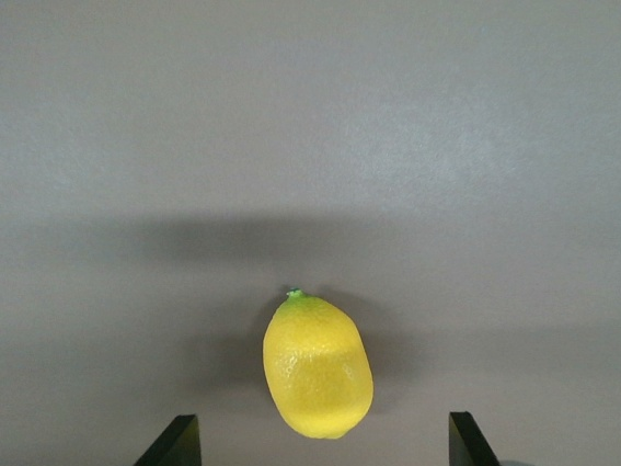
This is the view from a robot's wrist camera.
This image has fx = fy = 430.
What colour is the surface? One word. Grey
Please tell me the depth of the lemon at (318, 366) as seen from the camera. The lemon at (318, 366) has a depth from the camera of 22.9 cm.
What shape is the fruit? Oval, slightly tapered at the top
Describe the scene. A single yellow lemon with a greenish stem end rests on a plain grey surface, with soft shadows around it. Two dark gripper fingers poke in at the bottom edge, one on each side of the lemon. The rest of the surface is empty.
teleop check: sideways distance from claw to the lemon at (318, 366)? The side-to-side move that centers the gripper on the lemon at (318, 366) is 0.7 cm to the left.
